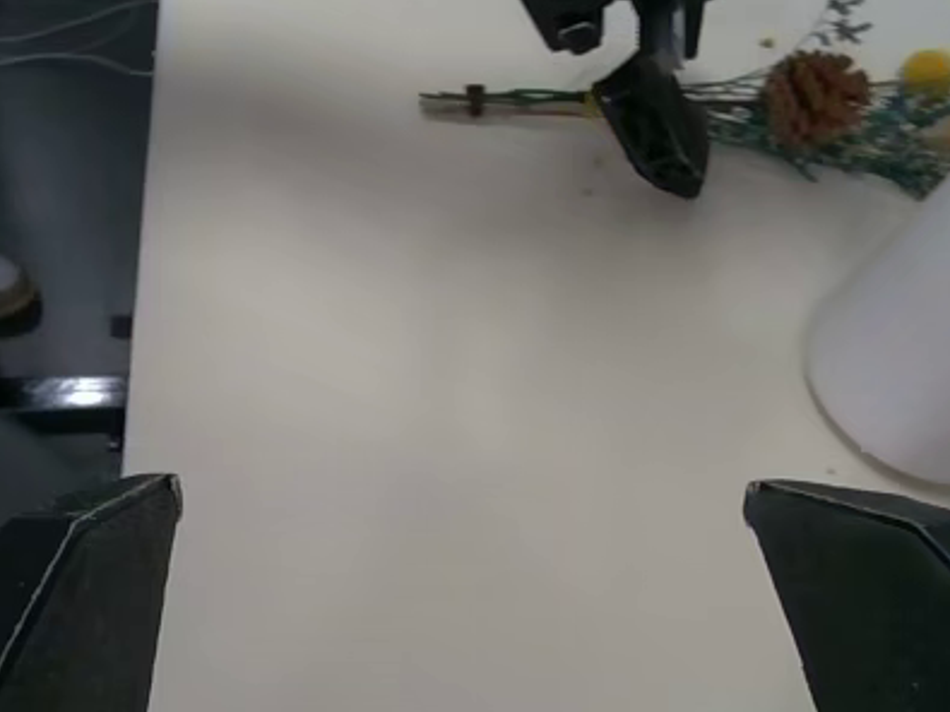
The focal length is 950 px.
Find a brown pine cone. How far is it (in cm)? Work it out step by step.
Pixel: (814, 90)
Opposite edges: (763, 101), (867, 101)
Size in the image = 867 - 763 = 104 px
True size: about 4.1 cm
Depth = focal length * true size / size in the image = 950 * 4.1 / 104 = 37.5 cm
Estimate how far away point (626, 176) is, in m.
0.391
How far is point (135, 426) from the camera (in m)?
0.302
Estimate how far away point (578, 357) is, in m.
0.337
